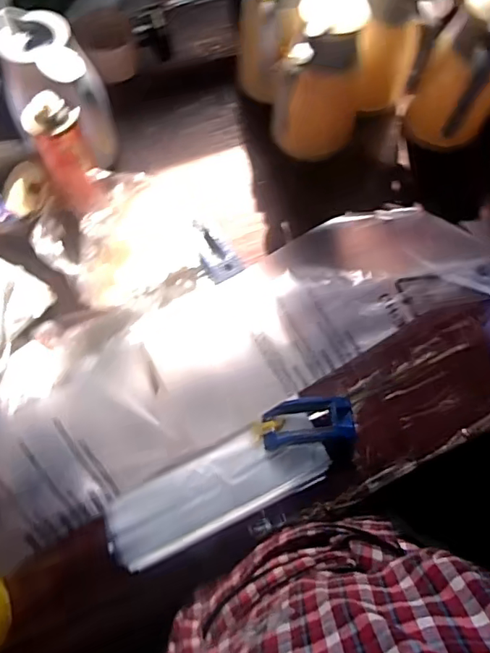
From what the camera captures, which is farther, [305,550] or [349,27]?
[349,27]

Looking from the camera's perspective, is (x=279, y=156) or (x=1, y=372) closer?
(x=1, y=372)

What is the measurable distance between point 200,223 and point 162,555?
48.8 centimetres

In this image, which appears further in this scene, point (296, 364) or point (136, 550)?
point (136, 550)

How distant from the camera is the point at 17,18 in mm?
692

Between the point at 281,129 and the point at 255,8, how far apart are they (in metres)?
0.19

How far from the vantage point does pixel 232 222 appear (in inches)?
33.26

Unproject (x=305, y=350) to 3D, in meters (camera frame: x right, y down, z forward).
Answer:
(0.066, 0.026, 0.564)

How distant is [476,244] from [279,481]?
1.307 feet

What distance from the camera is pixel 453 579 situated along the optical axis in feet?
1.12

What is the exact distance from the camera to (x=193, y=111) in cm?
93.7

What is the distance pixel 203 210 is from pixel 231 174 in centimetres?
8.9

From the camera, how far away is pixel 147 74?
95.0cm

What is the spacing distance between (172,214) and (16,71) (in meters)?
0.29

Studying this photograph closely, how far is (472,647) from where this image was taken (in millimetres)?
285

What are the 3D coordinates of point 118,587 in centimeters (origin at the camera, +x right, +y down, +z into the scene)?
(-19.1, 39.4, 81.1)

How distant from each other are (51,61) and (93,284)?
0.29m

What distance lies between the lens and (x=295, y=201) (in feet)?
2.85

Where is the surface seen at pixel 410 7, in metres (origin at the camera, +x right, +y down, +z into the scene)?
(0.248, -0.479, 0.739)

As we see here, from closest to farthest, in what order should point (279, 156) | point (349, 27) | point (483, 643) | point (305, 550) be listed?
point (483, 643)
point (305, 550)
point (349, 27)
point (279, 156)

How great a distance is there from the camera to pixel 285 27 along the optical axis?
30.44 inches

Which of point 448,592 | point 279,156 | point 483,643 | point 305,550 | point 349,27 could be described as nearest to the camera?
point 483,643

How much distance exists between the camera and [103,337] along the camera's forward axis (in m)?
0.76
